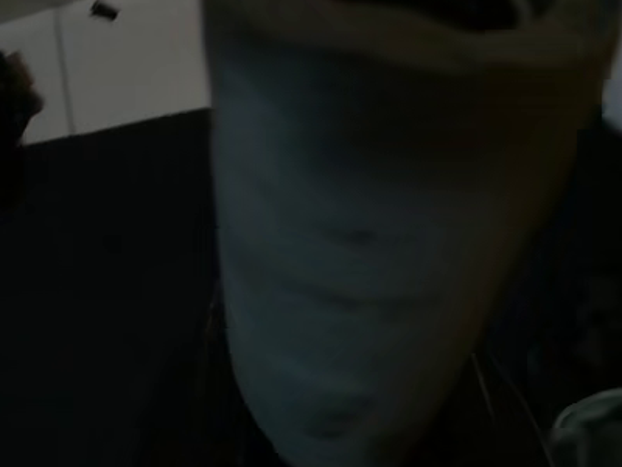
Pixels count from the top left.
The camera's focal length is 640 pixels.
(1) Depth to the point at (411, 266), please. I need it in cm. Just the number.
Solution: 5
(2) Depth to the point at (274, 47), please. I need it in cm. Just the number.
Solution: 5
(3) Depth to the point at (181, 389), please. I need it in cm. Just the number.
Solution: 7
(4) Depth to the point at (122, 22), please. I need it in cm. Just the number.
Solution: 75
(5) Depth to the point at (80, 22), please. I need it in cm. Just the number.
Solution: 77
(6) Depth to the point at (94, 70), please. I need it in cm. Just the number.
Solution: 76
